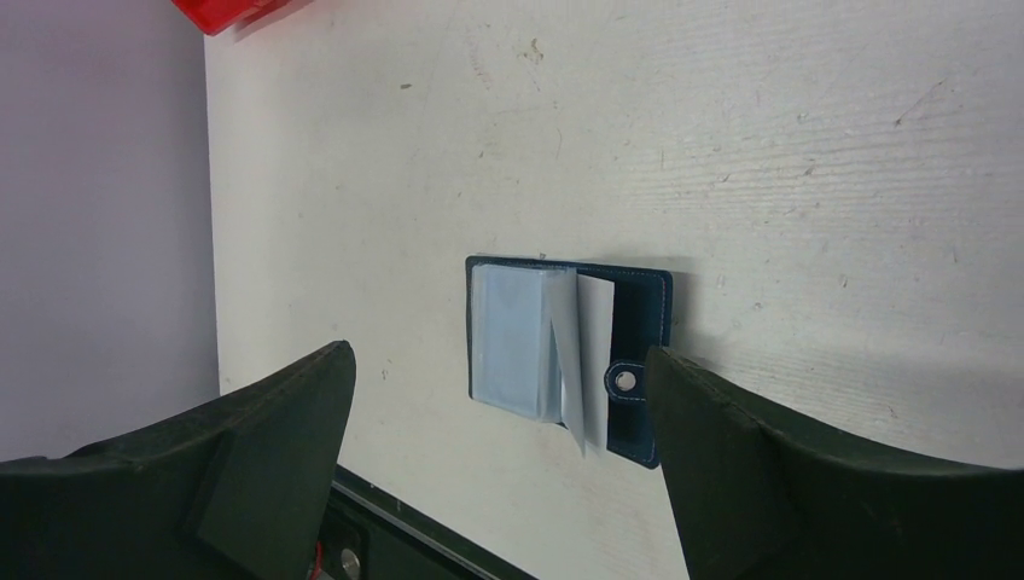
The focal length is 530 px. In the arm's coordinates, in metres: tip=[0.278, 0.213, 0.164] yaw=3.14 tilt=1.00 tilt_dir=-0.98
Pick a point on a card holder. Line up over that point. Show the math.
Card holder: at (641, 314)
Where the gripper would land: (704, 301)
Gap right in the image: about -0.026 m
Gap up in the image: about -0.008 m
Image right, in the arm's axes = (cos(yaw), sin(yaw)) = (cos(3.14), sin(3.14)) = (-1.000, 0.002)
Image up, in the arm's axes = (-sin(yaw), cos(yaw)) = (-0.002, -1.000)
Move = gap right * image right + gap up * image up = -0.026 * (-1.000, 0.002) + (-0.008) * (-0.002, -1.000) = (0.026, 0.008) m
New position = tip + move = (0.278, 0.213) + (0.026, 0.008) = (0.304, 0.221) m
Length of the move = sqrt(0.026^2 + 0.008^2) = 0.027 m
Already lined up (within 0.02 m)? 0.027 >= 0.02, so no
